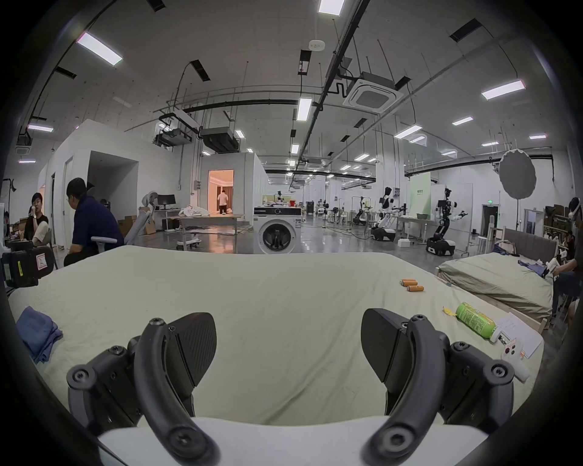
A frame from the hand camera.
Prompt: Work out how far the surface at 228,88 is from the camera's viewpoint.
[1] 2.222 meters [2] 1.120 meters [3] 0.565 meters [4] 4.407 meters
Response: 4

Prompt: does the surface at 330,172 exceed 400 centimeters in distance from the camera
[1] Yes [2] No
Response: 1

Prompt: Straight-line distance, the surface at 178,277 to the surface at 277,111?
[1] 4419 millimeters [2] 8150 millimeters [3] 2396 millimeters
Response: 2

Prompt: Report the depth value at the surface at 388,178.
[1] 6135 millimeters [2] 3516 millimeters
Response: 1

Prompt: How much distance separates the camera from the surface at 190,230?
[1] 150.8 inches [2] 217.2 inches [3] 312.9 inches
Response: 2

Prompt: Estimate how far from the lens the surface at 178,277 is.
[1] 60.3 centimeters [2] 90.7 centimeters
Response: 1

